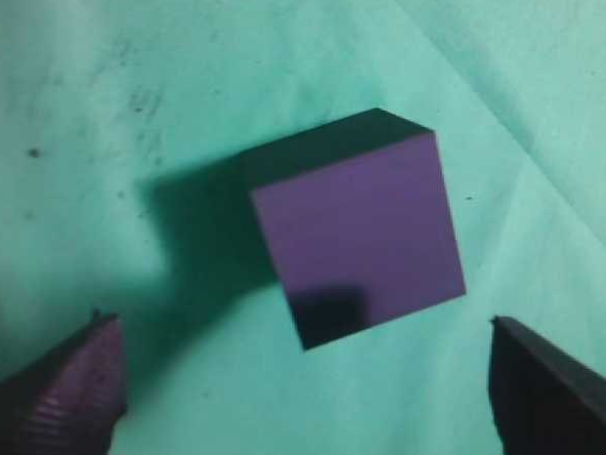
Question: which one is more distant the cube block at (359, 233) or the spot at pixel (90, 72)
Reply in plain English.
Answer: The spot at pixel (90, 72), by depth.

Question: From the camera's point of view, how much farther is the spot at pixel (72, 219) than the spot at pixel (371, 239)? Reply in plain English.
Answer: The spot at pixel (72, 219) sits 3.8 centimeters further back.

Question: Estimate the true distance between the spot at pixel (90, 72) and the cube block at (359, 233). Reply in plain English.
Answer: About 11.3 centimeters apart.

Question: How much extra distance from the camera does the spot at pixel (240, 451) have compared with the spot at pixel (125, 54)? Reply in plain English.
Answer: 6.2 centimeters, approximately.

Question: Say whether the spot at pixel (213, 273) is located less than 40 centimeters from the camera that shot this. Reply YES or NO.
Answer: YES

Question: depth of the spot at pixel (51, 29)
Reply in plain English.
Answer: That's 17.4 centimeters.

